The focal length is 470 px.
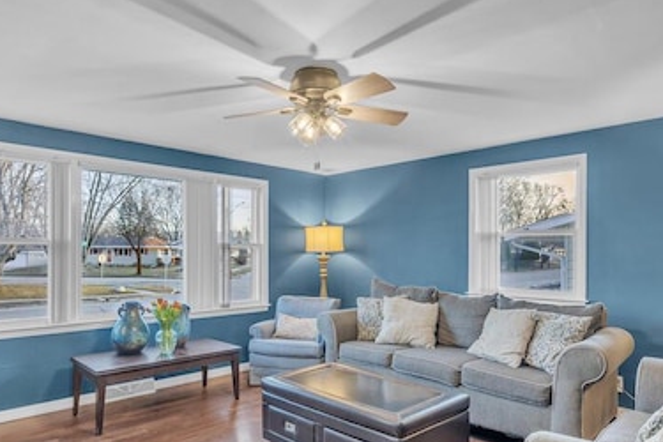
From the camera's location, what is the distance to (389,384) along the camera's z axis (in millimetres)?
3067

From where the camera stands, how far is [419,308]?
4.25 meters

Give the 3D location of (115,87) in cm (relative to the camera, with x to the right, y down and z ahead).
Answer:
(-138, -84, 302)

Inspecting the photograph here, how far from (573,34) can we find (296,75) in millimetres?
1389

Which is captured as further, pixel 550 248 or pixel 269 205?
pixel 269 205

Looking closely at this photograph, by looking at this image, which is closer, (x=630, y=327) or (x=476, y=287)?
(x=630, y=327)

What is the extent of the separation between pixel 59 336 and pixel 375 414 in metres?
2.86

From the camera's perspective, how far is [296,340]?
454 cm

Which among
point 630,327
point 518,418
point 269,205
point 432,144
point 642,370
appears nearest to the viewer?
point 642,370

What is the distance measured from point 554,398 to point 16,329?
3979 millimetres

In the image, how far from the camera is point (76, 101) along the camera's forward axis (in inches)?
129

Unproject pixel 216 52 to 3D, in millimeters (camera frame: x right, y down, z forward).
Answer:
(-605, -870, 2504)

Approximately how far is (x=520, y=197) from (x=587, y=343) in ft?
6.51

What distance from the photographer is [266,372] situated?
4.43 m

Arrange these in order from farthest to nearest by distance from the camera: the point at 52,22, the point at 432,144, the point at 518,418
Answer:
the point at 432,144 > the point at 518,418 > the point at 52,22

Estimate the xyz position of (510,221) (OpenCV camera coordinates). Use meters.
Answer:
(1.75, 0.03, 4.74)

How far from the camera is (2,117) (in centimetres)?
364

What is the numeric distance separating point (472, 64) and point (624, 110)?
1.66 metres

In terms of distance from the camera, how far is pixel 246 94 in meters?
3.20

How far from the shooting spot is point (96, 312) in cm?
414

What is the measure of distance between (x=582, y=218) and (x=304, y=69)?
2.93 m

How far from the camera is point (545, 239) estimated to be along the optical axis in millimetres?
4486

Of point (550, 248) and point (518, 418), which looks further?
point (550, 248)
